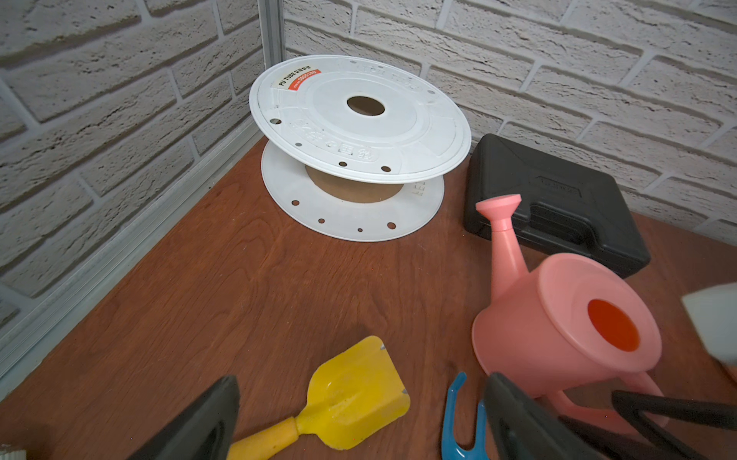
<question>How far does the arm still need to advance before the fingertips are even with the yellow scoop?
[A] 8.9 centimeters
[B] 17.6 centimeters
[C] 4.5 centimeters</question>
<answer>[A]</answer>
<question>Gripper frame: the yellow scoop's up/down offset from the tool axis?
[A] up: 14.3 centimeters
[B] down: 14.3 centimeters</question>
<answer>[B]</answer>
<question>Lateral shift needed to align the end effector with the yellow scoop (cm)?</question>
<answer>Left: 0.6 centimeters</answer>
